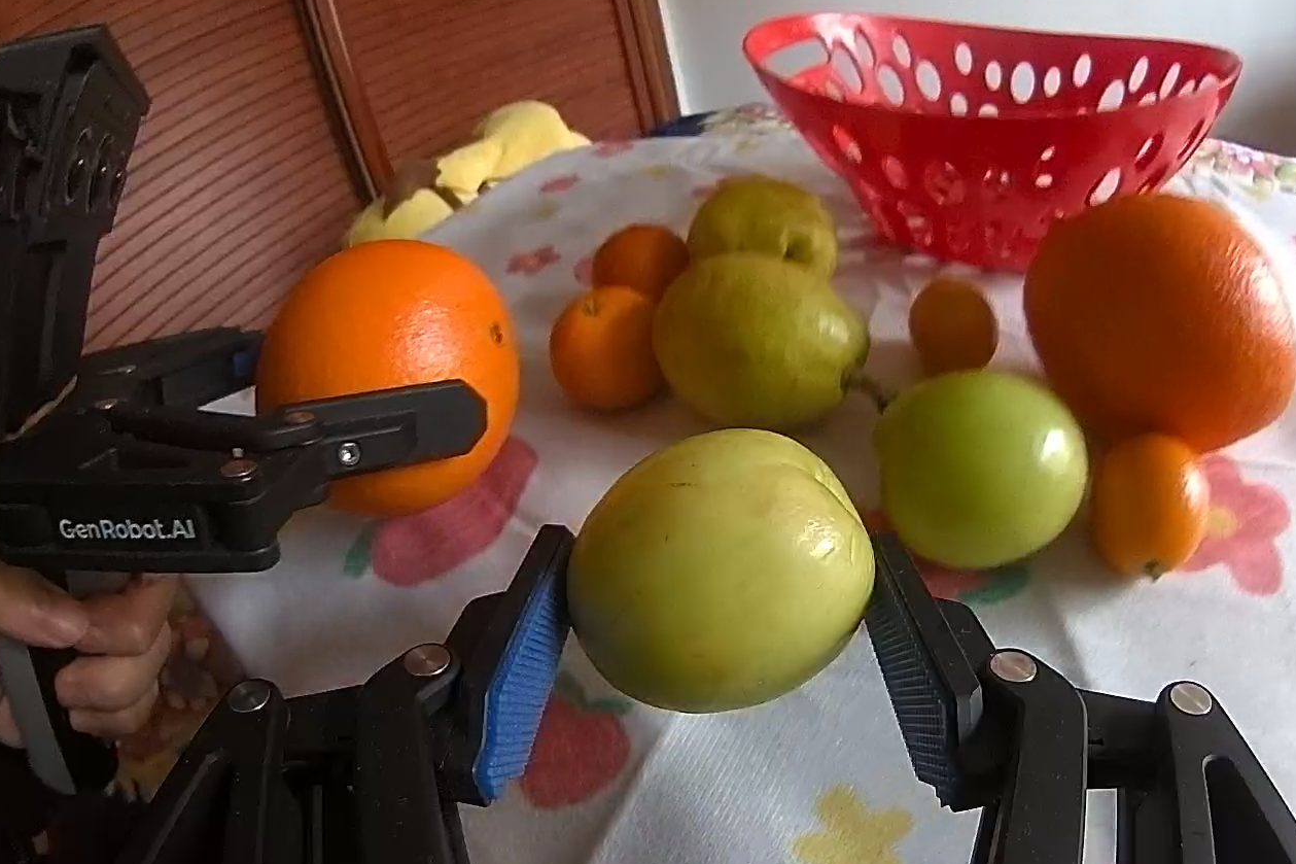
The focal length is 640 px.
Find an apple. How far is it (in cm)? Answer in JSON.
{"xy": [720, 573], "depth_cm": 8.6}
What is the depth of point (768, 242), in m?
0.226
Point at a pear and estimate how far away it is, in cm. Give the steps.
Location: (754, 340)
Edges: (666, 290), (843, 395)
Size in pixels = √((843 - 666)² + (395 - 290)²) = 206 px
True size ≈ 6.4 cm
Distance from the camera = focal length · true size / size in pixels = 640 · 6.4 / 206 = 19.9 cm
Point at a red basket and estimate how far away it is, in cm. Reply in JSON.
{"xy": [966, 136], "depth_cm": 18.9}
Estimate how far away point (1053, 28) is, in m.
1.572
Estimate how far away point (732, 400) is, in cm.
18.9
